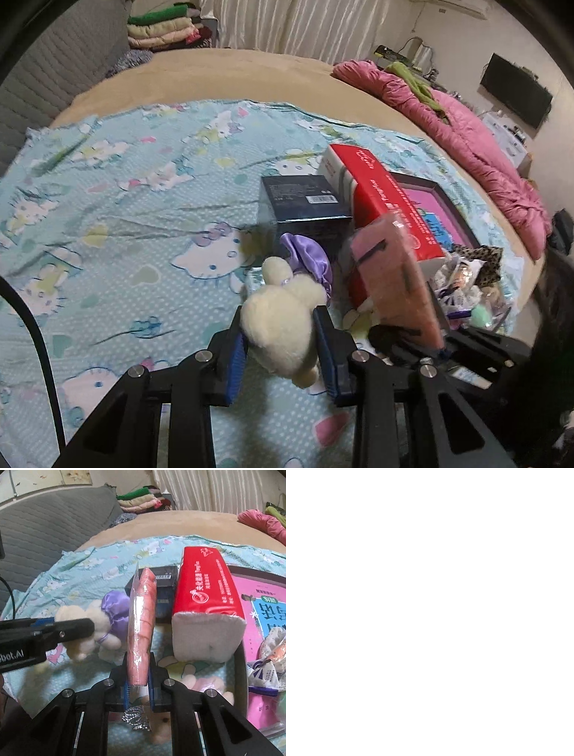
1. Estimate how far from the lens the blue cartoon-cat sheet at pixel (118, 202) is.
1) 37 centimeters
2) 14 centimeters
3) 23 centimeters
3
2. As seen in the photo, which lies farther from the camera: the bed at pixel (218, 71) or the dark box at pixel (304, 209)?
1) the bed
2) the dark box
1
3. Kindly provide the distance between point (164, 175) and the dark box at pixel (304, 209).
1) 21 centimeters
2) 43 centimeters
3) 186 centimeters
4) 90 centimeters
1
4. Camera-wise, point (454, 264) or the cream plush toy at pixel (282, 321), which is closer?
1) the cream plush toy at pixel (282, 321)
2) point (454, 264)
1
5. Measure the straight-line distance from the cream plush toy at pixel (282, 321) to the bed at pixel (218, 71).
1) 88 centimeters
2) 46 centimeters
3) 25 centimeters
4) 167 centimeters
1
